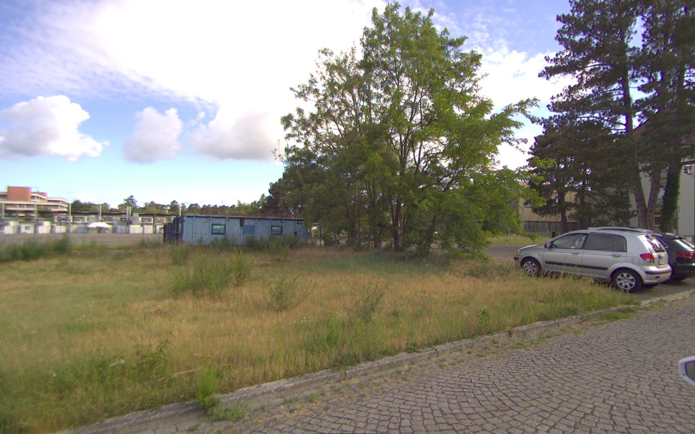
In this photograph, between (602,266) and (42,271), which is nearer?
(602,266)

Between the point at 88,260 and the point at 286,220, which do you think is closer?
the point at 88,260

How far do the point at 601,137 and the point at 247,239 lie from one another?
25.4 meters

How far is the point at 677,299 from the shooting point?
8.18m

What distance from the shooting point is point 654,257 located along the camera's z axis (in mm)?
8944

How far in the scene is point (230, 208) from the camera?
20.2 metres

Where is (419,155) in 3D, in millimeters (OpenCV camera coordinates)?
(2864, -2536, 14727)

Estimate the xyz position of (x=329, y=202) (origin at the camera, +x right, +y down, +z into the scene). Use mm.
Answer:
(-933, -725, 15760)

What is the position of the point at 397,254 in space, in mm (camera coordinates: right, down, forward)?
(1689, 1198, 12681)

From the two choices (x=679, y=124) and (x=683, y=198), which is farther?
(x=683, y=198)

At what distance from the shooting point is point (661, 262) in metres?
9.22

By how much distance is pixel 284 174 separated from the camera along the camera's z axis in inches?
655

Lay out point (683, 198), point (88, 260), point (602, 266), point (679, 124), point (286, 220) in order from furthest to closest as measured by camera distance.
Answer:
point (683, 198), point (679, 124), point (286, 220), point (88, 260), point (602, 266)

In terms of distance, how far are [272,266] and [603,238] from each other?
9668mm

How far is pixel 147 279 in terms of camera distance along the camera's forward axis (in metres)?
9.38

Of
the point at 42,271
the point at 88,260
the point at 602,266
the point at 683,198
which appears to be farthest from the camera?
the point at 683,198

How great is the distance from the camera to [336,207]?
18.4 m

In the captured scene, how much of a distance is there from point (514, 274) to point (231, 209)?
13992mm

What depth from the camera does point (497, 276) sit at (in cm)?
984

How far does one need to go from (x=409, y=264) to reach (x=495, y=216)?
330 cm

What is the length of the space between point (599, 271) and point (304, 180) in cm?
1219

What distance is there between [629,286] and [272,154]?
16368 mm

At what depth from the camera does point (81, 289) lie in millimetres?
7967
